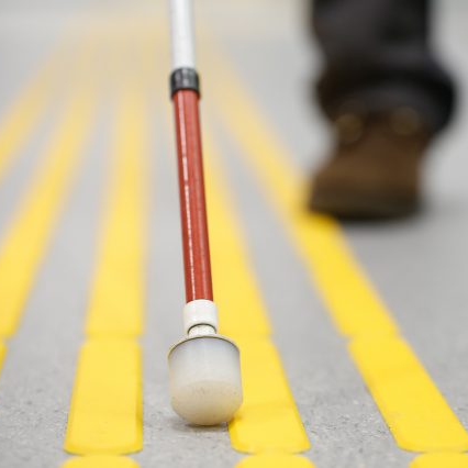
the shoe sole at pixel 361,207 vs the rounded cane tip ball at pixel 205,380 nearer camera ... rounded cane tip ball
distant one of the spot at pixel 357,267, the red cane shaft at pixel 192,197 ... spot at pixel 357,267
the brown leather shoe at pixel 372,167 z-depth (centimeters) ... 131.4
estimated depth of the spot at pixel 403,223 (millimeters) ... 1344
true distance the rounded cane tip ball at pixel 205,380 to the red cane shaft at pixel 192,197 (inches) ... 5.0
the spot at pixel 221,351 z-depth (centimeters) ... 80.4
